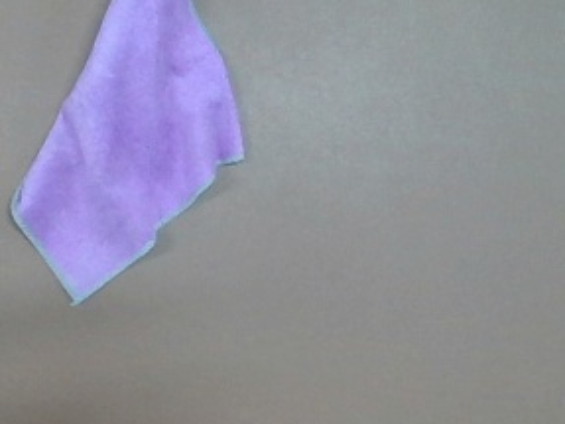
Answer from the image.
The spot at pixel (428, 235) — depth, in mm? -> 642 millimeters
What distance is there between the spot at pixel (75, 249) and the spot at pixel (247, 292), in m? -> 0.143 meters
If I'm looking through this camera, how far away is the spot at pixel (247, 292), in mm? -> 621 millimeters
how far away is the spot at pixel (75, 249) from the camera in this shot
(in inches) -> 23.5 inches
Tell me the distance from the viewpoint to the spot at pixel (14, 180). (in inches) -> 23.2 inches
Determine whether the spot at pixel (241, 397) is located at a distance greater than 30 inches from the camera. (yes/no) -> No
